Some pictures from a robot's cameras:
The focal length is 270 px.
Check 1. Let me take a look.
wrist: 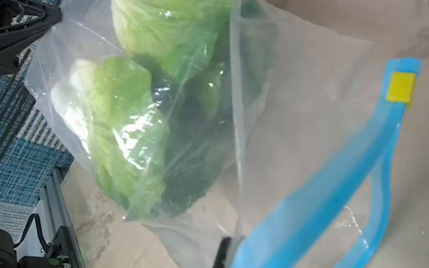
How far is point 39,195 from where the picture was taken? Around 0.720 meters.
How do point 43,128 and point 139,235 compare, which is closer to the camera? Point 139,235.
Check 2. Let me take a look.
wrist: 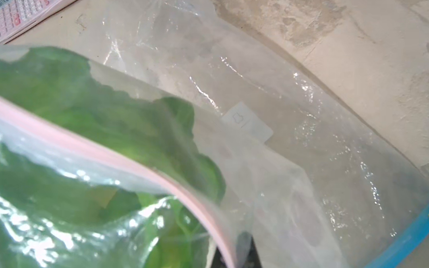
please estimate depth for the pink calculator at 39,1 Around 0.424 meters.
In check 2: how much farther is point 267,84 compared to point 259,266 Around 0.205 meters.
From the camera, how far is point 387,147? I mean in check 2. Around 0.239 meters.
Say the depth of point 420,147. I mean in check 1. Around 0.179 meters.
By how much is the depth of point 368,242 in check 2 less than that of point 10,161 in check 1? 0.443 meters.
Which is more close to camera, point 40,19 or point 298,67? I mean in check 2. Point 298,67.
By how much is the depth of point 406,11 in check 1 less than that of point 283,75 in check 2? 0.077 meters.
